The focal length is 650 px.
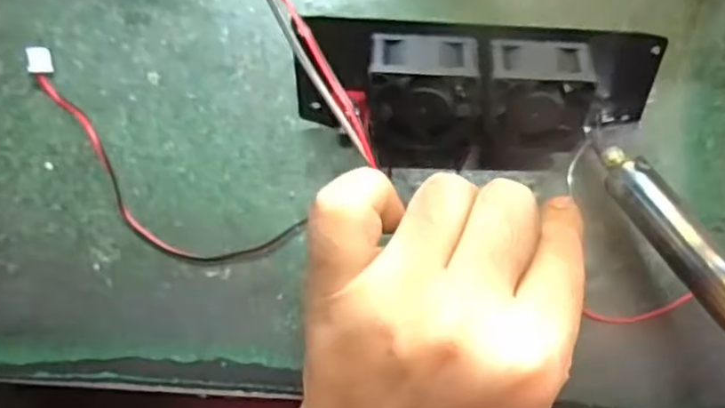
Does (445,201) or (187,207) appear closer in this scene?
(445,201)

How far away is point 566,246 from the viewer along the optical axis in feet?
0.717

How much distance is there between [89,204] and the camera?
29.3 centimetres

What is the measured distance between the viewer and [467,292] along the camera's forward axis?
195 millimetres

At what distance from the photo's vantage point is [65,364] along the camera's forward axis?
28.0 cm

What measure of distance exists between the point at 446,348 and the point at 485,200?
49mm

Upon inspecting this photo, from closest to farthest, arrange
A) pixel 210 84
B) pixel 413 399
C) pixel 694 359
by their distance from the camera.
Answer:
pixel 413 399 < pixel 694 359 < pixel 210 84

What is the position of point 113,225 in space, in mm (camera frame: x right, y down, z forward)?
(-98, 11, 290)

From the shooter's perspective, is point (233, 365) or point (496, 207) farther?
point (233, 365)

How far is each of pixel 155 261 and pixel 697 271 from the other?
215 millimetres

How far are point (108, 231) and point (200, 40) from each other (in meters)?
0.089

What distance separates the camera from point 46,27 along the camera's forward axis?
30.9 cm

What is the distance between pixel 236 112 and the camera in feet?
0.979

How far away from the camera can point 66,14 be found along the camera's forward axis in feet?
1.018

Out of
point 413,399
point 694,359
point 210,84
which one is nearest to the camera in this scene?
point 413,399

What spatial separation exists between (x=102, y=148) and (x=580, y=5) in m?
0.215

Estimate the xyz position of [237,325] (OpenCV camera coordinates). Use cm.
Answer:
(-4.9, 5.1, 27.9)

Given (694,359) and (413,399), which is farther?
(694,359)

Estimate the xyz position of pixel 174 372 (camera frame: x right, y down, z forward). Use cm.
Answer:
(-7.3, 6.9, 27.7)

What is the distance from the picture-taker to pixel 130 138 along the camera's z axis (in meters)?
0.297

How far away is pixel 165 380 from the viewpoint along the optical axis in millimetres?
278

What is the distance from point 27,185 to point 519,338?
0.213 metres

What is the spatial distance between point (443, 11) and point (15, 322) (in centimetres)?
21.8
